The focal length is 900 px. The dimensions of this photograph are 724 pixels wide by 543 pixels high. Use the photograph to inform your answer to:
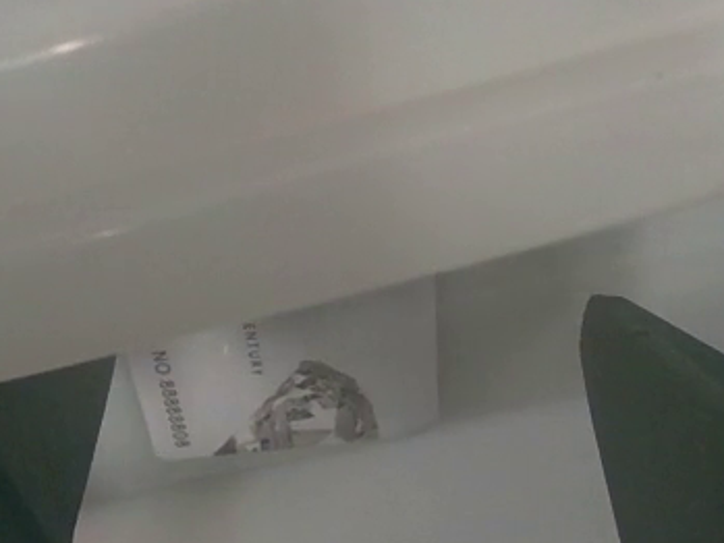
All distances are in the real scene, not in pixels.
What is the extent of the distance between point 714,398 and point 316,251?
51 mm

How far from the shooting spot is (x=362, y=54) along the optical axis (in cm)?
6.3

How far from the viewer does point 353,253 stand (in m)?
0.07

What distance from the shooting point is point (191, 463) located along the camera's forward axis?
0.596ft

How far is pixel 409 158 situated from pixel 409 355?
103 mm

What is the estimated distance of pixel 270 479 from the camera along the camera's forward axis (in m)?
0.18

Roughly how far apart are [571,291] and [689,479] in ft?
0.21

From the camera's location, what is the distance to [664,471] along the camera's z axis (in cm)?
11.1

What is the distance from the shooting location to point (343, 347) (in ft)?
0.54

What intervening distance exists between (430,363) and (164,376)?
4.9 cm

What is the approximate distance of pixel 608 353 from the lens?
0.13 meters

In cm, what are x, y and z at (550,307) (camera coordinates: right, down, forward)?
(3.4, 0.6, 16.5)

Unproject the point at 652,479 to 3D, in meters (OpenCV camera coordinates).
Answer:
(0.037, 0.026, 0.116)

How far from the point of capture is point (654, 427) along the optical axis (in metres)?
0.11

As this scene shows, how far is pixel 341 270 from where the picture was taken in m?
0.07

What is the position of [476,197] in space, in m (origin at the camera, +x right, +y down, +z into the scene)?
(0.009, -0.006, 0.069)

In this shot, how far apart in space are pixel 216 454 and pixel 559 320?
0.07 m
